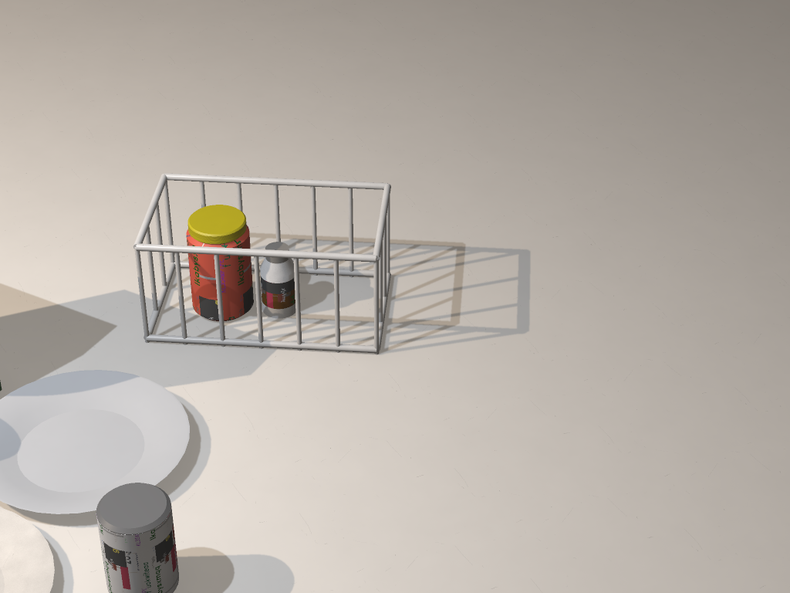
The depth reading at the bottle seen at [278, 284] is 6.4 feet.
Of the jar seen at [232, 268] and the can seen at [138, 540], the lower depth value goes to the can.
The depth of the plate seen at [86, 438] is 5.8 feet.
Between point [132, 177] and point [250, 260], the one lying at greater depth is point [132, 177].
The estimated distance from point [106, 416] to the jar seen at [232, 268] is 0.8 feet.
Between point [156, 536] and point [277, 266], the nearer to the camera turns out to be point [156, 536].
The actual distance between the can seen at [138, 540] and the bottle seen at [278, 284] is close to 1.7 feet.
